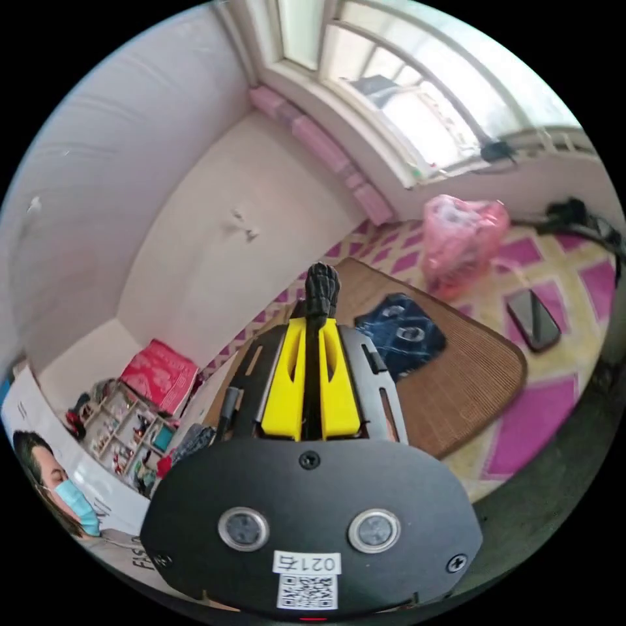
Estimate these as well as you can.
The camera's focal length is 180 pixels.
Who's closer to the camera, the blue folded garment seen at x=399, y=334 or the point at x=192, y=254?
The blue folded garment seen at x=399, y=334.
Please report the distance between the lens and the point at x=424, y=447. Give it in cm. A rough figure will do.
About 33 centimetres.
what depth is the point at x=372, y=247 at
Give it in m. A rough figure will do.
About 1.66 metres.
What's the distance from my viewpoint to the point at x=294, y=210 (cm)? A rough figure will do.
About 191 centimetres.
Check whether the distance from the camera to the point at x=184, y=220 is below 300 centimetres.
Yes.
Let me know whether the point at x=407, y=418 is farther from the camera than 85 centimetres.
No.
